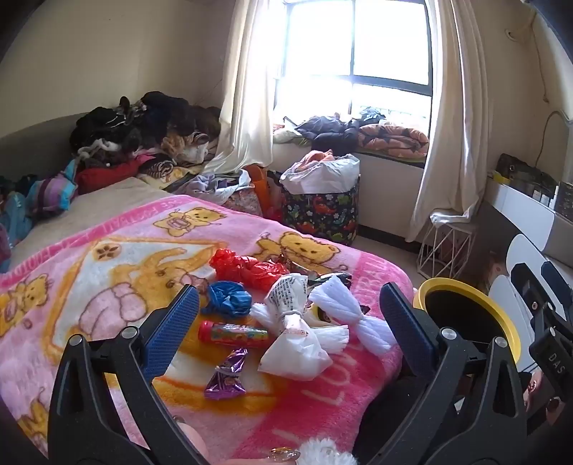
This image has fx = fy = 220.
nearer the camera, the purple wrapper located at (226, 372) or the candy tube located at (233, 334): The purple wrapper.
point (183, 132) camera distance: 146.1cm.
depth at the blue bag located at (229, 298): 31.5cm.
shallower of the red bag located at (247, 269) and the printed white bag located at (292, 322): The printed white bag.
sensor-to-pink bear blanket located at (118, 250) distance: 43.9cm.
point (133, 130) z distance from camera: 122.2cm.
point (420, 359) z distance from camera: 6.2cm.
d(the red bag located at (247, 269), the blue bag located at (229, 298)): 7.1cm.
